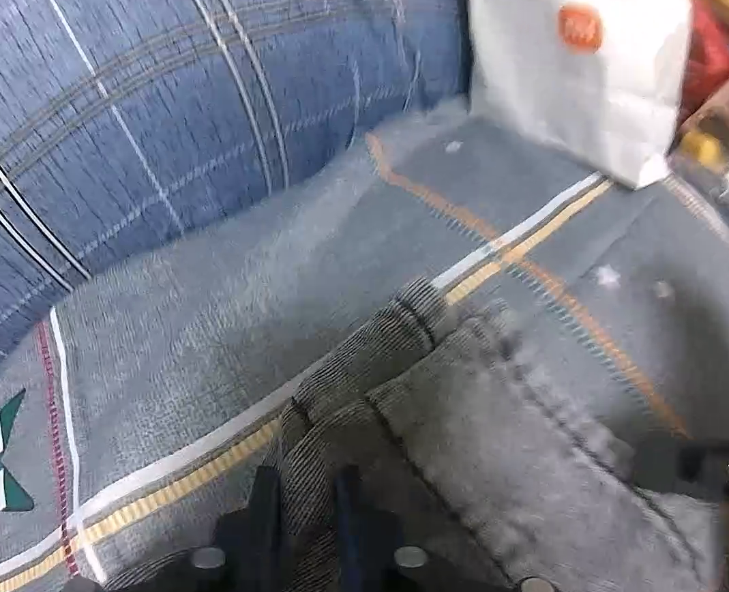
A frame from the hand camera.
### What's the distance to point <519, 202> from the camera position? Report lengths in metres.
0.249 metres

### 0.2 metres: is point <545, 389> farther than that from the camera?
no

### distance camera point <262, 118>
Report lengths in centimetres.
25.4 centimetres

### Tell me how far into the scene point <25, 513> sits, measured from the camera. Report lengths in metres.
0.123 metres

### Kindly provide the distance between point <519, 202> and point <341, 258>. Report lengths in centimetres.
12.2 centimetres

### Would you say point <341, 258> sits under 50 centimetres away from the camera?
yes

